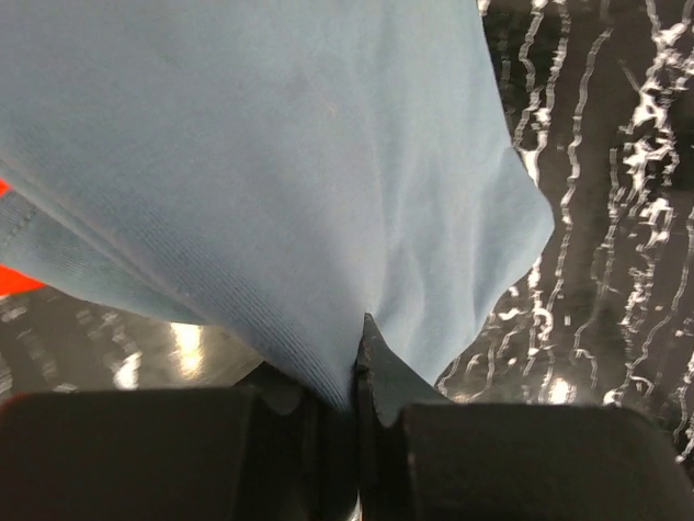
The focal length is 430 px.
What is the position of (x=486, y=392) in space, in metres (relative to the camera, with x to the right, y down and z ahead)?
(0.122, 0.115, 0.371)

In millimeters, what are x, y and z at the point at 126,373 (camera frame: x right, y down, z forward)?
(-145, 74, 278)

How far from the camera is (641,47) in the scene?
0.297m

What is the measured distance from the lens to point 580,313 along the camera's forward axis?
368 millimetres

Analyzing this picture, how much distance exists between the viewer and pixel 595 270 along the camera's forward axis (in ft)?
1.168

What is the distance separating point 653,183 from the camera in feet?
1.118

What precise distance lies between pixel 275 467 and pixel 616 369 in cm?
44.8

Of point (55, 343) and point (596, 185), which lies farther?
point (596, 185)

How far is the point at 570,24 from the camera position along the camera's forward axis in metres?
0.278

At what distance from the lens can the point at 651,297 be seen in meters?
0.385

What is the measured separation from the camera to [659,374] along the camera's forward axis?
0.427m

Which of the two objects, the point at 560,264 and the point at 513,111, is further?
the point at 560,264

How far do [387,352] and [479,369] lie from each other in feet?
0.930

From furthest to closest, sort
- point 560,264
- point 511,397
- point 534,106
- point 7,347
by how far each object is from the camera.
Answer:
point 511,397 > point 560,264 > point 534,106 > point 7,347

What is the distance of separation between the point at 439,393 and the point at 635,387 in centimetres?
45.2

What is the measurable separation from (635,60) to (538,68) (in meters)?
0.079

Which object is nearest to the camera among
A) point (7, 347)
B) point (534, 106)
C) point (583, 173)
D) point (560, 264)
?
point (7, 347)

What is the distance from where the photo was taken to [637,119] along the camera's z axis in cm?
31.6

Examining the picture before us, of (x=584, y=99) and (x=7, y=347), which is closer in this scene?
(x=7, y=347)

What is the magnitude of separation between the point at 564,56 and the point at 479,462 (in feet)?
1.049

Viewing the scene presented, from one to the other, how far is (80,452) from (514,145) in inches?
12.35

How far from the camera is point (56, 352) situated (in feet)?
0.860

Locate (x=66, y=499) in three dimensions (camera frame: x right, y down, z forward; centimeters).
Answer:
(-1.9, 1.6, 2.9)
